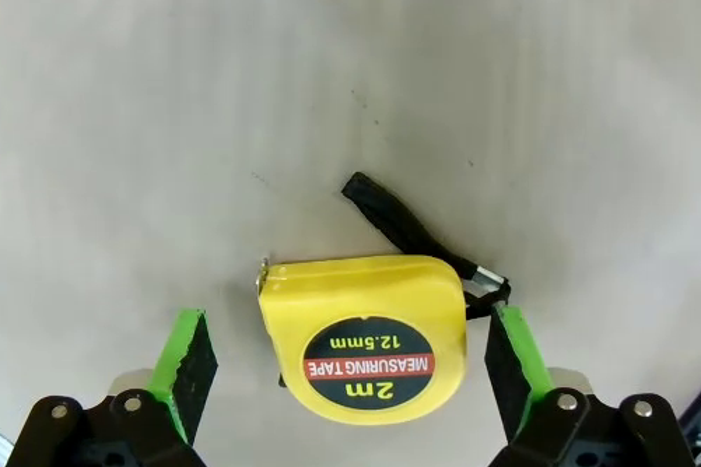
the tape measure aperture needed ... 5.6 cm.
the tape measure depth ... 13.9 cm.
